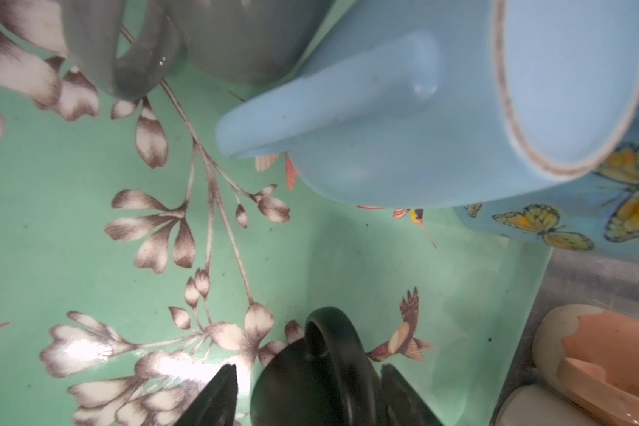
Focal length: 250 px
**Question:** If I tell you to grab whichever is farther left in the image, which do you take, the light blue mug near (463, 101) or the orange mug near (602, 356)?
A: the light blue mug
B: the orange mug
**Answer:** A

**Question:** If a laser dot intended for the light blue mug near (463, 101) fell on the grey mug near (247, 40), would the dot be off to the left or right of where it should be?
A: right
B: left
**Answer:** B

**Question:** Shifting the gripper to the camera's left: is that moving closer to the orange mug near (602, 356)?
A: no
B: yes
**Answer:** A

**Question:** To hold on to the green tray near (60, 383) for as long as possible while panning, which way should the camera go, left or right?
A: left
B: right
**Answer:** A

